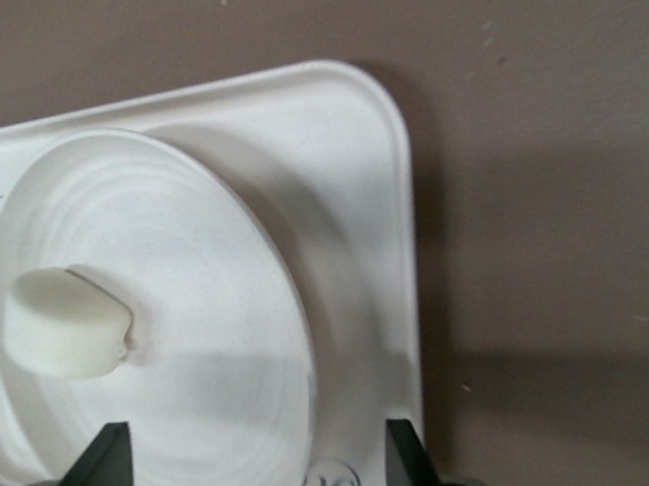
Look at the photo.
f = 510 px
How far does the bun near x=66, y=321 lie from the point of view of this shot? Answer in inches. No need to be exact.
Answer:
9
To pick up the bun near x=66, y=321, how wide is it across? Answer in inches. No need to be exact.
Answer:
2
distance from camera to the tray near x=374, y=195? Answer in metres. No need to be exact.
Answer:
0.18
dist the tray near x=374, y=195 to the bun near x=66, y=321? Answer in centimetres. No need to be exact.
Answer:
15
